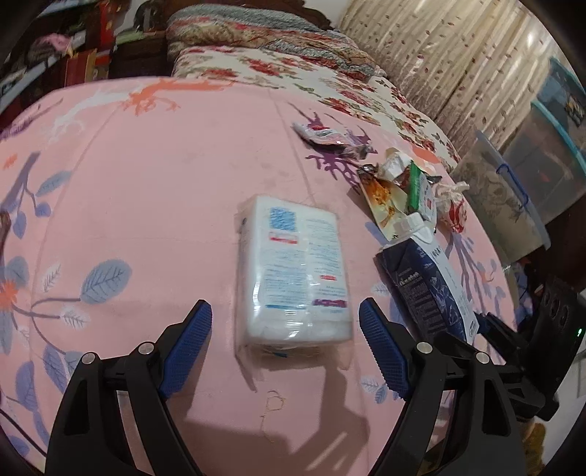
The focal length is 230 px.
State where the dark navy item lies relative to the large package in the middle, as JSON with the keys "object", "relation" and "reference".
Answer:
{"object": "dark navy item", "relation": "to the right of", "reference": "large package in the middle"}
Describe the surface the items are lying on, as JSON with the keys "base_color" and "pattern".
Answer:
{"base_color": "pink", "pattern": "leaves and branches"}
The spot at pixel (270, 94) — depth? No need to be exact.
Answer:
The distance from the camera to the spot at pixel (270, 94) is 35 cm.
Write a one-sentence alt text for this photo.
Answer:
A black two-fingered gripper reaches over a patterned sheet scattered with packages and wrappers.
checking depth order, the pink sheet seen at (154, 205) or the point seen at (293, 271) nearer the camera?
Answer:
Of the two, the pink sheet seen at (154, 205) and the point seen at (293, 271), the one nearest the camera is the point seen at (293, 271).
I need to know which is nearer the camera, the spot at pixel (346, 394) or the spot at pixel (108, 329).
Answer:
In the depth comparison of the spot at pixel (346, 394) and the spot at pixel (108, 329), the closer one is the spot at pixel (108, 329).
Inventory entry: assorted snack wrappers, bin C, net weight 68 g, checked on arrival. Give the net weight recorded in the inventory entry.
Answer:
68 g
